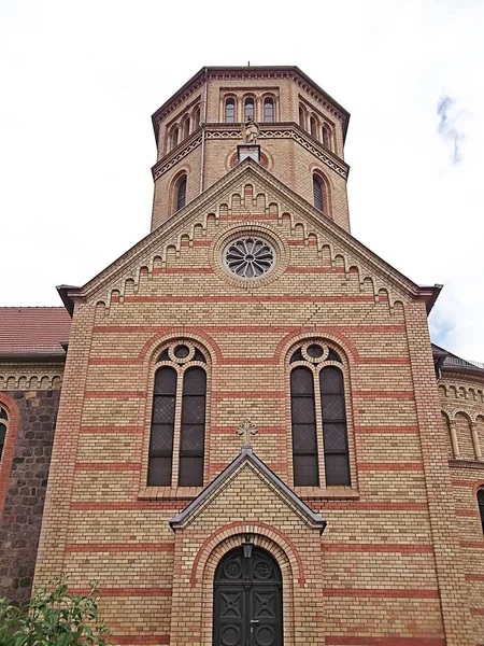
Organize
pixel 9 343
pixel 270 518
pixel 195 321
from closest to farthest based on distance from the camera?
pixel 270 518
pixel 195 321
pixel 9 343

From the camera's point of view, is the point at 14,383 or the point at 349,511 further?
the point at 14,383

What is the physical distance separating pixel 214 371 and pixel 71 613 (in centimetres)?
645

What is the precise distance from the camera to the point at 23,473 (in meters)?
14.6

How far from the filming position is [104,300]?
47.0 ft

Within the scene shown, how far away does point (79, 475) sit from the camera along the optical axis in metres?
12.4

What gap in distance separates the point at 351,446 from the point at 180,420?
359cm

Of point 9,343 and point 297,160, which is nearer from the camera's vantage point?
point 9,343

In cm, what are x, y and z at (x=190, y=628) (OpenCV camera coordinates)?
(-85, 506, 1029)

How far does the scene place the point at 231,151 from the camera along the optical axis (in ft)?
72.7

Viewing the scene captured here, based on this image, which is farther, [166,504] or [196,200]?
[196,200]

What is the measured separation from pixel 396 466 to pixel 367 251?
5.04 metres

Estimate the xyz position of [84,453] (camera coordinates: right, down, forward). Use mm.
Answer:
(-3214, 2665, 12641)

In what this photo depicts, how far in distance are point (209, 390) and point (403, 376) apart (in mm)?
4178

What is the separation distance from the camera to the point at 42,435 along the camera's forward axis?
49.4ft

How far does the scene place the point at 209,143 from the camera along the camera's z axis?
22469mm

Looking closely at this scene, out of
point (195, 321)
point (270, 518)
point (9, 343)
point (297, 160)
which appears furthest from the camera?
point (297, 160)

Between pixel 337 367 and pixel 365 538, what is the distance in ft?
11.9

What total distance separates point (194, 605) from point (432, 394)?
635 cm

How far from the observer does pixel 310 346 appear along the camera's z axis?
13.8m

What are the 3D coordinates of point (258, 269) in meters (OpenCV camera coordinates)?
(0.40, -1.26, 14.70)

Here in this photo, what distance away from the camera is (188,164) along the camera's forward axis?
23.1m

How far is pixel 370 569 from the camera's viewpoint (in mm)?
11414
